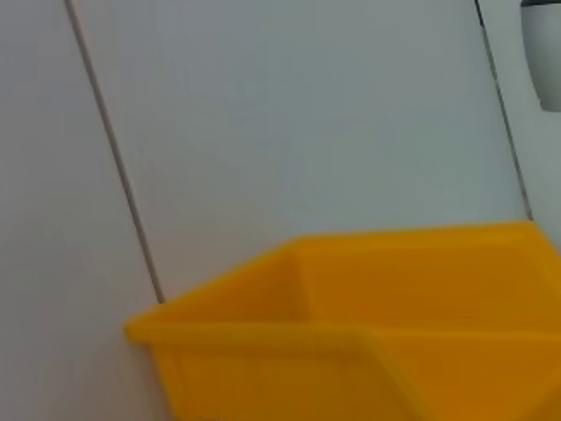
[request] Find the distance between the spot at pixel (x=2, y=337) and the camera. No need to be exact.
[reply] approx. 540 mm
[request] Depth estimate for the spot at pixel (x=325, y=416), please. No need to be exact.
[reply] approx. 501 mm
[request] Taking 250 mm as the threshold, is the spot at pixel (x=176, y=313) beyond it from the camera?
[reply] yes
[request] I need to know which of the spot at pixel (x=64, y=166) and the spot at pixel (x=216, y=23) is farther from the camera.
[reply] the spot at pixel (x=216, y=23)
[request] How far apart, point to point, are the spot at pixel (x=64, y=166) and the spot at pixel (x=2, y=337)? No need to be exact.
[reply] approx. 95 mm
